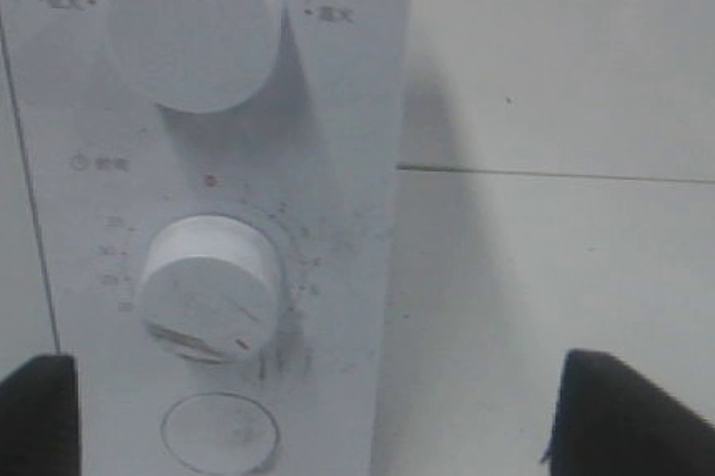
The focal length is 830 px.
### Aligning with the round button. Lateral correction? Vertical correction, in centimeters? Tell me briefly.
Adjust 2.8cm left and 9.0cm down.

### would 20cm of forward travel leave the gripper short of the round button
No.

